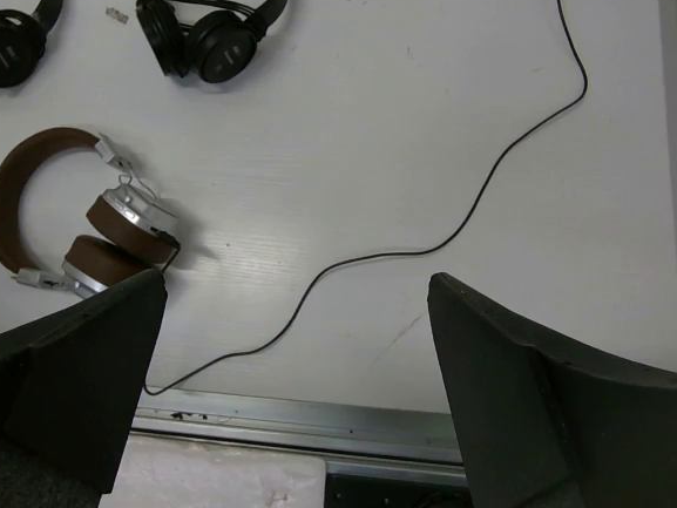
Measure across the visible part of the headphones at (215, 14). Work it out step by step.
Physical size: about 13.5 cm
Edges: (137, 14), (281, 14)
Size in the image = 281 - 137 = 144 px
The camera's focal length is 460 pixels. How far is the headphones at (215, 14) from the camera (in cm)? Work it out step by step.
Distance = focal length * physical size / size in the image = 460 * 13.5 / 144 = 43.1 cm
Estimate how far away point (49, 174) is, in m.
0.479
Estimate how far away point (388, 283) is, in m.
0.418
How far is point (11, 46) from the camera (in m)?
0.465
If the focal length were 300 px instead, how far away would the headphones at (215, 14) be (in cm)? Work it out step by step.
Distance = focal length * physical size / size in the image = 300 * 13.5 / 144 = 28.1 cm
